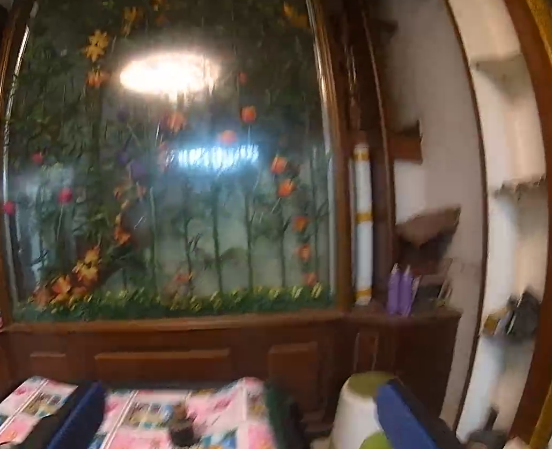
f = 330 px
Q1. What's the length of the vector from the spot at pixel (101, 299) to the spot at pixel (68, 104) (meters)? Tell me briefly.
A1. Straight line: 1.03 meters.

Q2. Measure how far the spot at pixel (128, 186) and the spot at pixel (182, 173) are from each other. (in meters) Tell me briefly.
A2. Estimated: 0.26 meters.

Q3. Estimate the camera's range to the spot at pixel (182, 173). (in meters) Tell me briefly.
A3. It's roughly 1.49 meters from the lens.

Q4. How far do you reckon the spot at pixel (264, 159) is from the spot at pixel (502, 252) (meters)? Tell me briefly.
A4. Somewhere around 1.11 meters.

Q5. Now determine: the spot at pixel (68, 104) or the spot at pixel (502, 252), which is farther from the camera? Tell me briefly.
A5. I'd go with the spot at pixel (68, 104).

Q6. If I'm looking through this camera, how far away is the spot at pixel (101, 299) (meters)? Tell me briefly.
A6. The depth is 1.44 meters.

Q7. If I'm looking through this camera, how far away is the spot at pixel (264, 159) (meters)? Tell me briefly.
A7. I'd estimate 1.55 meters.

